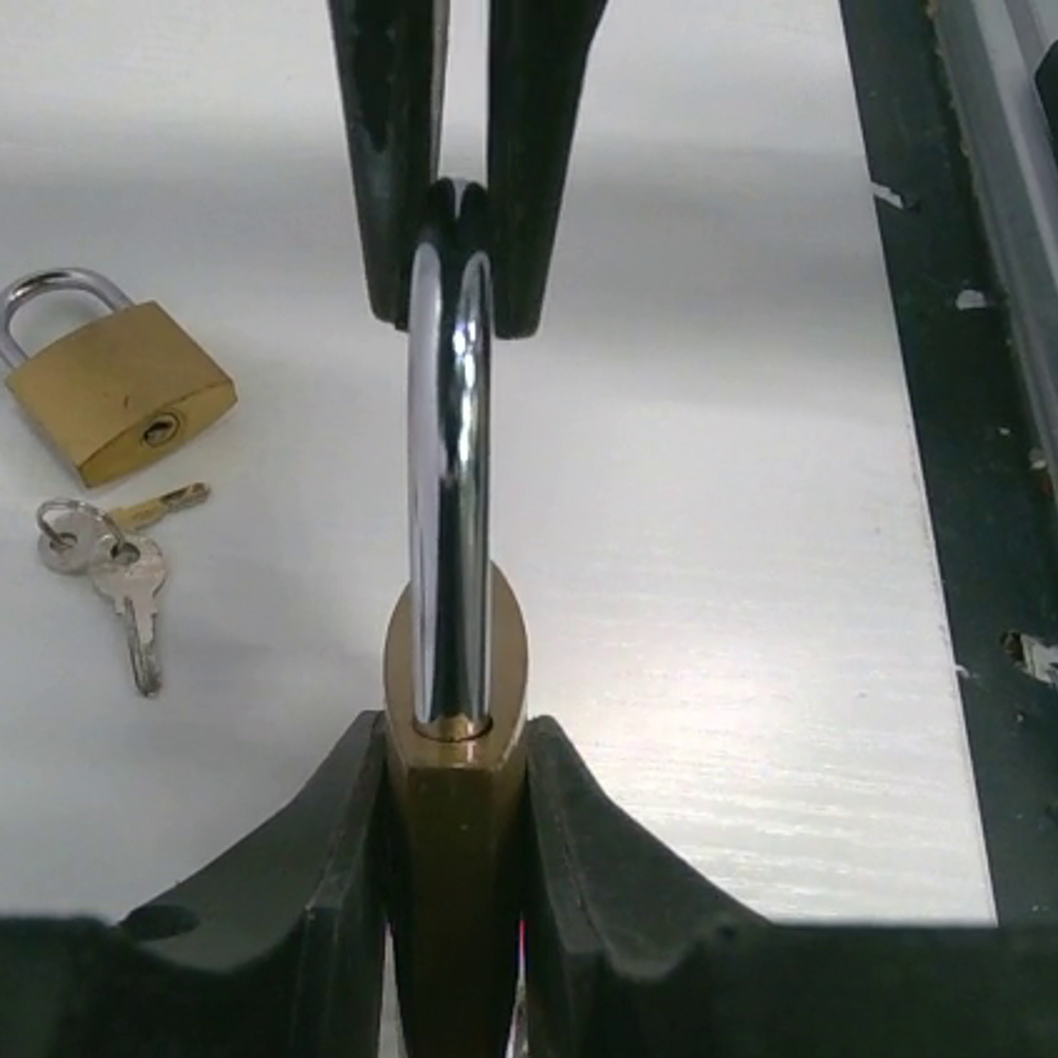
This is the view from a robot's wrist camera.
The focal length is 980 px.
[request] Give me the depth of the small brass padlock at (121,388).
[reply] 196 millimetres.
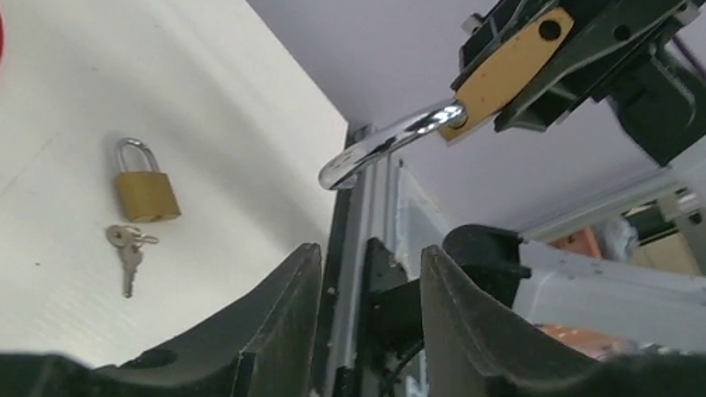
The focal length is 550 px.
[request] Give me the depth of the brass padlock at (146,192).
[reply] 341 millimetres.
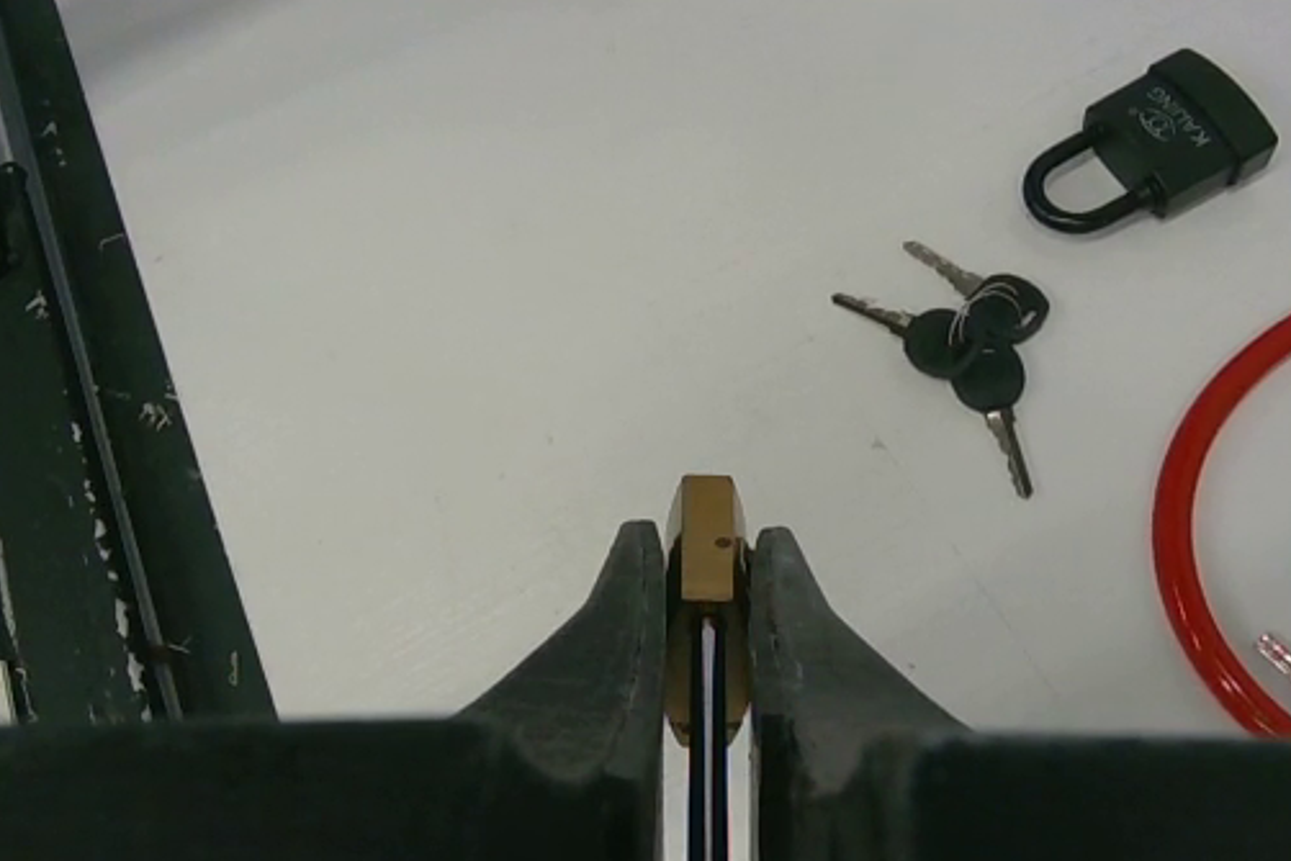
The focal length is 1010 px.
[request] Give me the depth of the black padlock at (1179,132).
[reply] 377 millimetres.
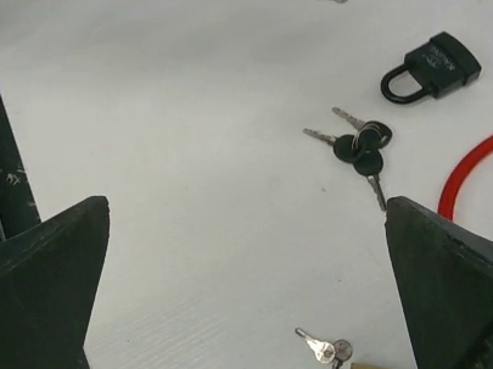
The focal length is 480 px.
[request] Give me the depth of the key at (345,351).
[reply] 351 millimetres.
